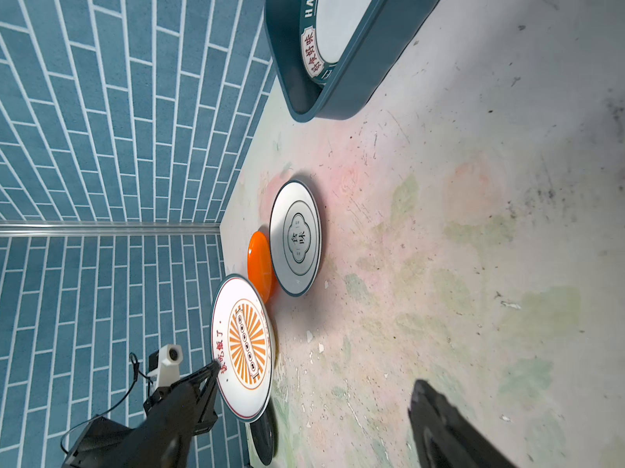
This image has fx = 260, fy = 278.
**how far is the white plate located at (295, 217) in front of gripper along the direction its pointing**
36.7 centimeters.

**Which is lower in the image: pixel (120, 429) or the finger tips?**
Pixel (120, 429).

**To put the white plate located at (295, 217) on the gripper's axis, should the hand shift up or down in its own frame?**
Down.

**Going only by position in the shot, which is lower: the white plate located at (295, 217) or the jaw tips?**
The jaw tips.

